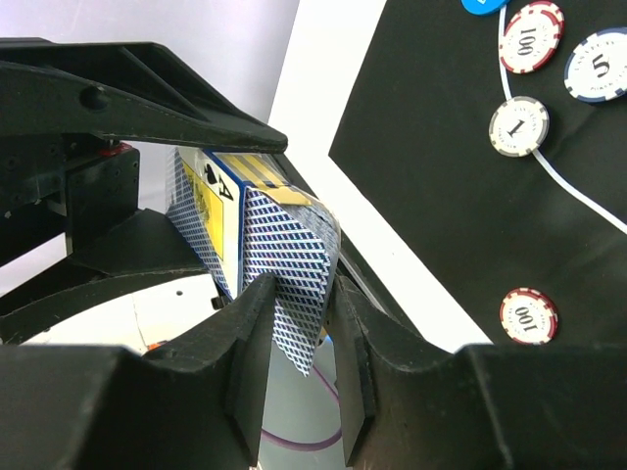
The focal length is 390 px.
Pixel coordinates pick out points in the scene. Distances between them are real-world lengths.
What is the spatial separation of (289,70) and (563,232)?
41.4 cm

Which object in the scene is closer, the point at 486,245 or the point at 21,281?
the point at 486,245

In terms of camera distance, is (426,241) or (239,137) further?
(426,241)

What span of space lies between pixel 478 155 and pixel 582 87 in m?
0.086

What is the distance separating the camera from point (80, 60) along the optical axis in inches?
5.79

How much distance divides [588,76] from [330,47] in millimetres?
298

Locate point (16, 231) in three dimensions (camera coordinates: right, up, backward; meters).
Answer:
(-0.133, 0.001, -0.172)

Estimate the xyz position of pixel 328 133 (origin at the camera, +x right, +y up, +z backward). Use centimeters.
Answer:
(2.1, 12.3, -47.5)

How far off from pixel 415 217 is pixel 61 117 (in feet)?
0.996

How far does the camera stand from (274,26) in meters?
0.560

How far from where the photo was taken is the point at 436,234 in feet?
1.148

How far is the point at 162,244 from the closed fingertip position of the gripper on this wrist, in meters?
0.095

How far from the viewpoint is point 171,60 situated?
17.8 cm

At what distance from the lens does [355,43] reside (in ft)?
1.374

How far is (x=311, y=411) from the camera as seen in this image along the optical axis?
1.853 ft

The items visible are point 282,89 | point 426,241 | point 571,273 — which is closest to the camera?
point 571,273

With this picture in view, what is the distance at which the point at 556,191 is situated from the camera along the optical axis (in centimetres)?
26.0

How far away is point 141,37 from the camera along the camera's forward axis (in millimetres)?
496

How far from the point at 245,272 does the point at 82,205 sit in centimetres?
9.0

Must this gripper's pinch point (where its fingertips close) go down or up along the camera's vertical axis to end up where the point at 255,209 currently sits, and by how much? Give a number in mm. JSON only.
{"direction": "up", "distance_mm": 28}

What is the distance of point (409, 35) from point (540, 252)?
8.87 inches

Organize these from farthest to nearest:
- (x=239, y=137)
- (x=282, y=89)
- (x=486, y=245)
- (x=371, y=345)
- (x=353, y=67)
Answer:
(x=282, y=89) → (x=353, y=67) → (x=486, y=245) → (x=239, y=137) → (x=371, y=345)

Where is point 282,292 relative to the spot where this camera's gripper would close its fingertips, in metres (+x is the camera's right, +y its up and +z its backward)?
(-0.008, -0.003, 0.008)

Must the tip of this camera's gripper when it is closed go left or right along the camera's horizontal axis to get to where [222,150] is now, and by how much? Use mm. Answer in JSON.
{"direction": "left", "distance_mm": 35}

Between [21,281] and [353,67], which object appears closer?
[353,67]

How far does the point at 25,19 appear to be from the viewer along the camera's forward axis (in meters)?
0.433

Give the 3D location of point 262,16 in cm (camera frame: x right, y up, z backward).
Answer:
(-7.0, 30.9, -54.3)
